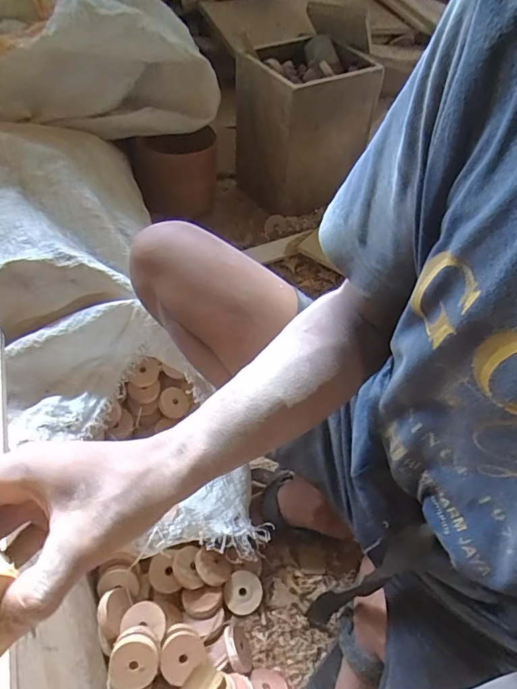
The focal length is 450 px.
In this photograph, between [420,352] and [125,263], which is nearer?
[420,352]

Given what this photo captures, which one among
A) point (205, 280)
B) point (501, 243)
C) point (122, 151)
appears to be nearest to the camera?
point (501, 243)

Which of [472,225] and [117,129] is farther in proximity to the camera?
[117,129]

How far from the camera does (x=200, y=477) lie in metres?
0.27

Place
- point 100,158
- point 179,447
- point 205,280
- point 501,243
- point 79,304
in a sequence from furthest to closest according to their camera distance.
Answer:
1. point 100,158
2. point 79,304
3. point 205,280
4. point 179,447
5. point 501,243

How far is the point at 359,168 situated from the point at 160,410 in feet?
1.78

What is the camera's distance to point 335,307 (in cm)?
37.6

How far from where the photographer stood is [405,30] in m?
1.73

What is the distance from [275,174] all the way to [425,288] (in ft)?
2.64

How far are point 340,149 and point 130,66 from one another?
0.46 meters

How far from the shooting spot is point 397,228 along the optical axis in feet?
0.99

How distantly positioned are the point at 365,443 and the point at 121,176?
67.2 cm

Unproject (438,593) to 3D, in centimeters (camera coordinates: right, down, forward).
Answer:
(15.5, 21.5, 39.0)

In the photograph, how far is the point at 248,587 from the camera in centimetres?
60.3

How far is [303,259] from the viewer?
1013 mm

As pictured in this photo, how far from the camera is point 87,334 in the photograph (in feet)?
2.19

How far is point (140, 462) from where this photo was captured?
25.3cm

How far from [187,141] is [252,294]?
58.6 centimetres

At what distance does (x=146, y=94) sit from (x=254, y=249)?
0.37m

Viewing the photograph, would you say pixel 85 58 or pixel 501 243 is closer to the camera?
pixel 501 243

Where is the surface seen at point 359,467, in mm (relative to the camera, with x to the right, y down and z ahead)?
(98, 120, 440)

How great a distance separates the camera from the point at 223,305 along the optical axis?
1.656 ft

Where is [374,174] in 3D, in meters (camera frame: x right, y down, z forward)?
(0.082, -0.120, 0.318)
